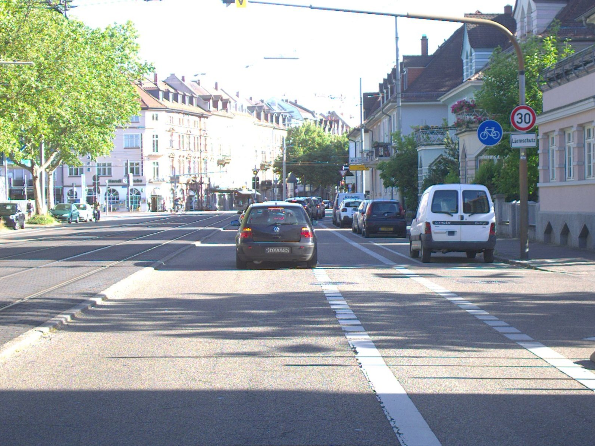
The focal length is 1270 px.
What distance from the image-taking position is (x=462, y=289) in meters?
20.3

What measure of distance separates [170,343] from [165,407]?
3780 millimetres

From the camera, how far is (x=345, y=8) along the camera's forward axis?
2790cm

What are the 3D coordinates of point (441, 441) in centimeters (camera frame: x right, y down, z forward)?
(91, 136, 800)

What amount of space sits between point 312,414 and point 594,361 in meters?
4.03

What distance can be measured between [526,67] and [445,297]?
94.2 ft

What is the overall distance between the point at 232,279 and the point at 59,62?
1859 inches

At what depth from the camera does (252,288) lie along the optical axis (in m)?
20.5

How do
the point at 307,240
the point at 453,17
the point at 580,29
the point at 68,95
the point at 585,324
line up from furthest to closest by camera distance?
the point at 68,95 → the point at 580,29 → the point at 453,17 → the point at 307,240 → the point at 585,324

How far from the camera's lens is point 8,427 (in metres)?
8.44

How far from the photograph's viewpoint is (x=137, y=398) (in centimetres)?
960

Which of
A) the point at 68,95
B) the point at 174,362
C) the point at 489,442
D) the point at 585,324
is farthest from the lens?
the point at 68,95

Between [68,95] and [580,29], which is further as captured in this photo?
[68,95]

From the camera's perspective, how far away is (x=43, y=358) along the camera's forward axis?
39.5 feet

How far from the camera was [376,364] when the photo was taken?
37.7ft

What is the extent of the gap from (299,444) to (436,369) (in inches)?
139

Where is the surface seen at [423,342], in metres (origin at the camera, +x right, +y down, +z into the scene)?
(1.30, 1.23, 13.19)

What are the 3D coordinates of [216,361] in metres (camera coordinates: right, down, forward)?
(-0.75, 1.27, 11.81)

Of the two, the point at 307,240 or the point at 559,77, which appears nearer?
the point at 307,240

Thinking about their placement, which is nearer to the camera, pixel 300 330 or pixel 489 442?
pixel 489 442

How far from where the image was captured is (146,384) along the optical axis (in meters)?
10.4

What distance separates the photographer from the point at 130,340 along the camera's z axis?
13.5 m

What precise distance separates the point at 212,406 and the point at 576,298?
10407 mm
